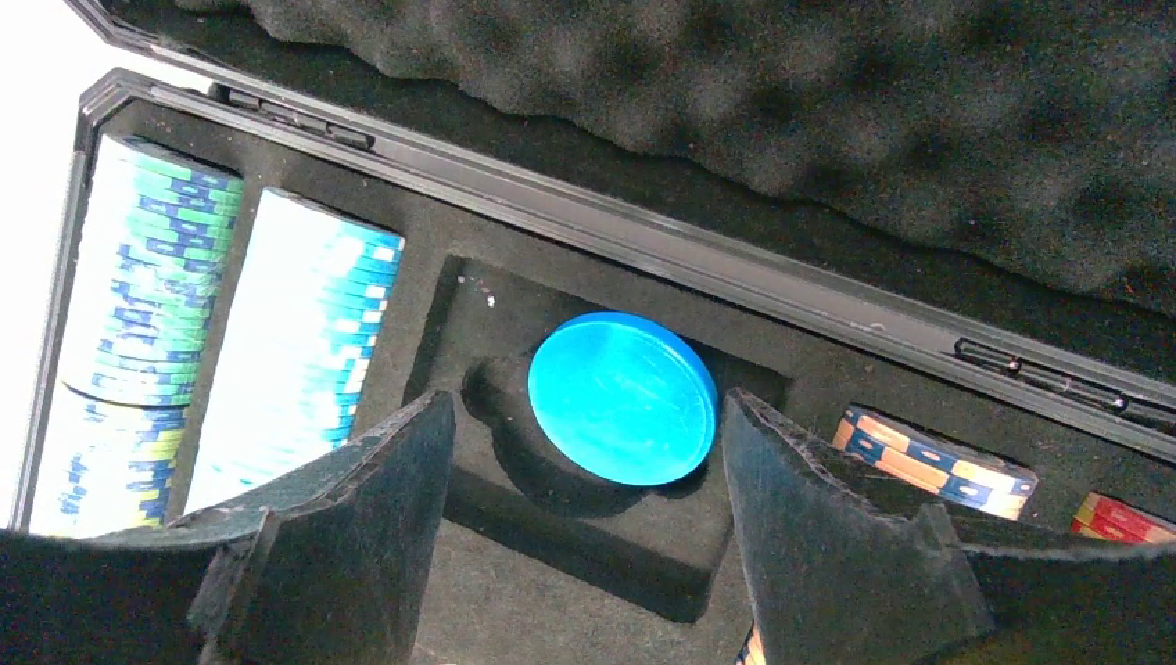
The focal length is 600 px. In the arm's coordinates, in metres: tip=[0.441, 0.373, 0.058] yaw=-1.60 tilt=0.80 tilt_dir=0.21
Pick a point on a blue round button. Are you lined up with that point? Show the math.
Blue round button: at (624, 398)
Where the gripper would land, going straight down: (586, 400)
Gap right in the picture: about 0.010 m
Gap up in the picture: about 0.001 m
Picture right, in the arm's axes = (cos(yaw), sin(yaw)) = (cos(-1.60), sin(-1.60)) = (-0.029, -1.000)
Picture up, in the arm's axes = (-sin(yaw), cos(yaw)) = (1.000, -0.029)
Move = gap right * picture right + gap up * picture up = 0.010 * (-0.029, -1.000) + 0.001 * (1.000, -0.029) = (0.001, -0.010) m
Goal = tip + move = (0.441, 0.373) + (0.001, -0.010) = (0.442, 0.363) m
Length of the move = sqrt(0.001^2 + (-0.010)^2) = 0.010 m
Lined up (within 0.02 m)? 0.010 < 0.02, so yes
